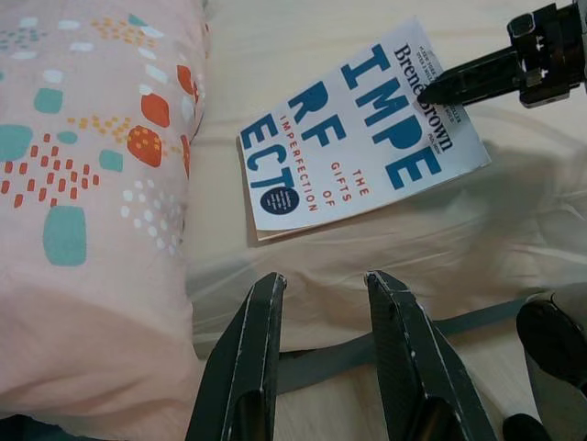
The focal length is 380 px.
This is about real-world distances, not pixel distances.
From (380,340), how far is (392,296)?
0.01 m

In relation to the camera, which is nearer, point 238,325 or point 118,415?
point 238,325

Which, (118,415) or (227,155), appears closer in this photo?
(118,415)

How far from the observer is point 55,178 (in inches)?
9.40

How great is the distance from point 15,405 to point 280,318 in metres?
0.23

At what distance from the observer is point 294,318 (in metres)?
0.40

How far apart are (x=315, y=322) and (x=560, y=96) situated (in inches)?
11.66

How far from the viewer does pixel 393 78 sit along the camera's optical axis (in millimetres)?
329

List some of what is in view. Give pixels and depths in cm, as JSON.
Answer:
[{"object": "book", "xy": [358, 152], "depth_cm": 34.1}]

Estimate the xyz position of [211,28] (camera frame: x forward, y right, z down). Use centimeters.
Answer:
(56.8, -12.8, -29.3)

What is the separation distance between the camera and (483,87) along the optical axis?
0.28 meters

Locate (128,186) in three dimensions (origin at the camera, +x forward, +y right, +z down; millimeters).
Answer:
(261, -116, -24)

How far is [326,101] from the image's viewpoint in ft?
1.19

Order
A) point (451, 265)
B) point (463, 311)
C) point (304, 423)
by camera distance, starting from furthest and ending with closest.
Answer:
point (304, 423), point (463, 311), point (451, 265)

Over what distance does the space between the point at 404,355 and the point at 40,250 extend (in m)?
0.22

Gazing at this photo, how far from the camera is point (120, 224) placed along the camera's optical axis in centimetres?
24.5

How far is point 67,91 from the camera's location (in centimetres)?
27.9

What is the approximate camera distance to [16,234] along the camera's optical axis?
21.7 cm
